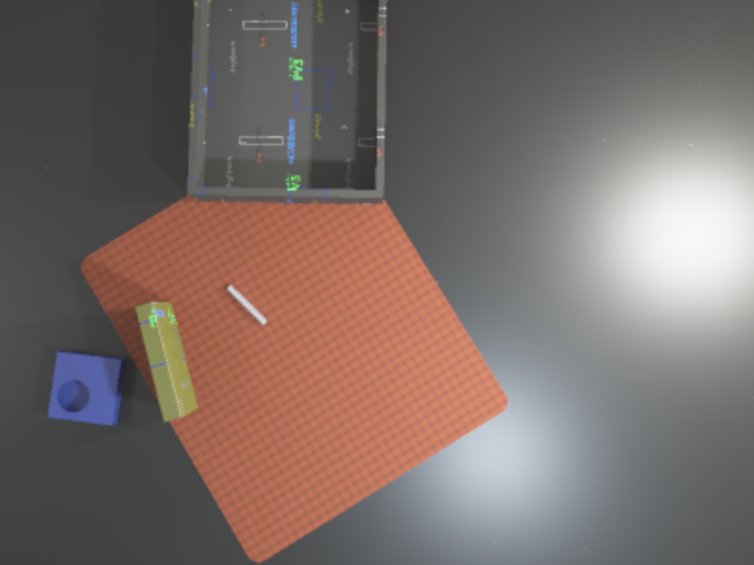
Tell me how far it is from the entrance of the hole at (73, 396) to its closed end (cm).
1.7 centimeters

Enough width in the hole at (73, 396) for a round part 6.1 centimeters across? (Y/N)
N

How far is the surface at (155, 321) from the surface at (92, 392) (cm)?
13.0 centimeters

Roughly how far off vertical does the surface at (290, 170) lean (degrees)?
90°

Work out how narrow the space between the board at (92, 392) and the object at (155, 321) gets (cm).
4.4 centimeters

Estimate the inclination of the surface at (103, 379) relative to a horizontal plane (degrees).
0°

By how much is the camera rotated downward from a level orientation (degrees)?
88°

